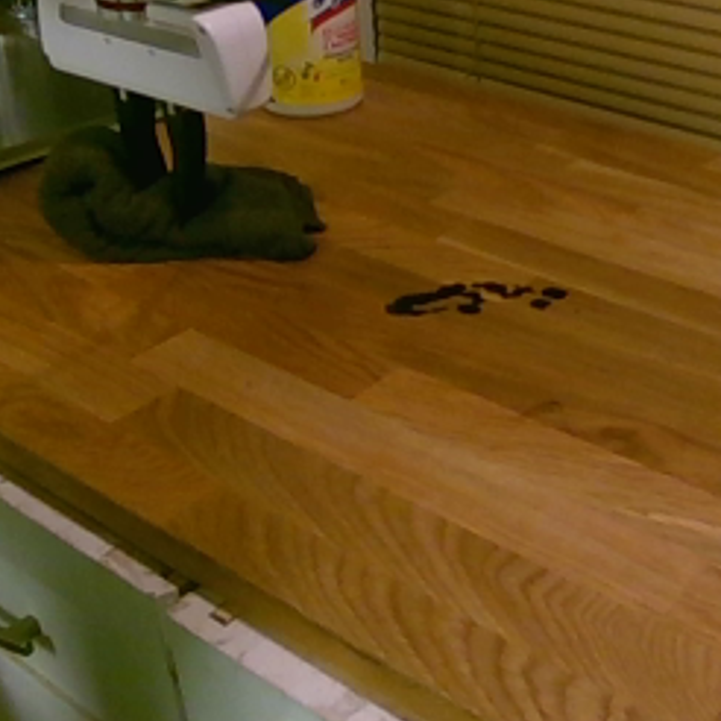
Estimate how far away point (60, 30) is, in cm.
83.4
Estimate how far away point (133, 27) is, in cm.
79.0
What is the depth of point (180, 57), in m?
0.771
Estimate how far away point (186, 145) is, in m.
0.819
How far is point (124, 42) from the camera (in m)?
0.798
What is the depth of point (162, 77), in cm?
79.0
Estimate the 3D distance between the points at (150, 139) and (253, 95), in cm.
13.1
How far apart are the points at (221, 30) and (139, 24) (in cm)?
8.6
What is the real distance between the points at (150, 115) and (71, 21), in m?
0.082
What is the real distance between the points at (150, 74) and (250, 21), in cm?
9.3
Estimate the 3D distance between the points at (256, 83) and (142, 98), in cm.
12.1
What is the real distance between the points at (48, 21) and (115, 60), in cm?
7.1
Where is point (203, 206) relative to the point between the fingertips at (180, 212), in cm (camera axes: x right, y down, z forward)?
2.2, -0.3, -1.6
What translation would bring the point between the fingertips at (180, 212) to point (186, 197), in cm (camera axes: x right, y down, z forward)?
1.3, -0.8, -3.0
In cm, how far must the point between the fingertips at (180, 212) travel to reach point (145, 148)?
5.4
